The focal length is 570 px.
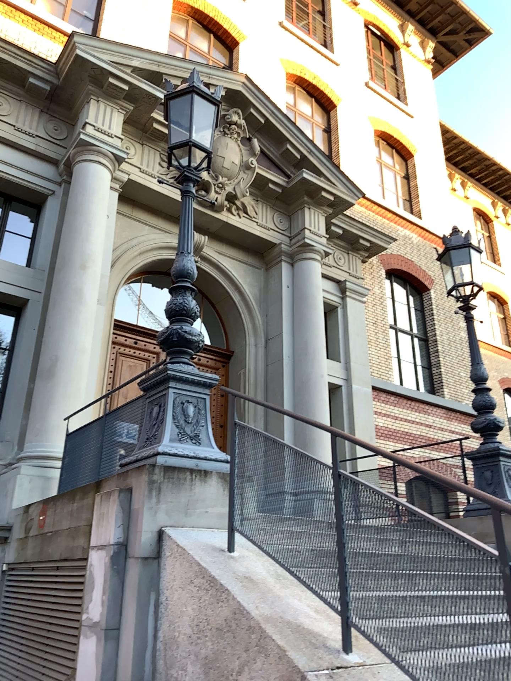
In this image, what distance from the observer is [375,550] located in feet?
7.99

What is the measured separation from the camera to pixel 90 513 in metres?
3.82

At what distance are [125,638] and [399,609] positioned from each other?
71.9 inches

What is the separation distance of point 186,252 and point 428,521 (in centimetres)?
327

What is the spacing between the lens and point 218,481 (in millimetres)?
3891

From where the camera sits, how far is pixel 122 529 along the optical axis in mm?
3553

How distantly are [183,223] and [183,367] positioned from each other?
131 centimetres

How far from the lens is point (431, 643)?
6.80 feet

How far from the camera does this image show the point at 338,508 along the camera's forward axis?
8.91 ft

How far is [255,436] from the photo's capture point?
3.50 meters

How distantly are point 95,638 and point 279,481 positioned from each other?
1.45 meters

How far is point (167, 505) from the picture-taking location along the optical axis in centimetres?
361

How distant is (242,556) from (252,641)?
762 millimetres

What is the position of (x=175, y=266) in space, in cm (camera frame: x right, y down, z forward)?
(-67, -57, 478)

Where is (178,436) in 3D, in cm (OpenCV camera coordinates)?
(-54, 74, 405)

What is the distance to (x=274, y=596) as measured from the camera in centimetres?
287

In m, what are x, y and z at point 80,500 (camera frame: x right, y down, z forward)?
(-1.27, 1.22, 4.12)
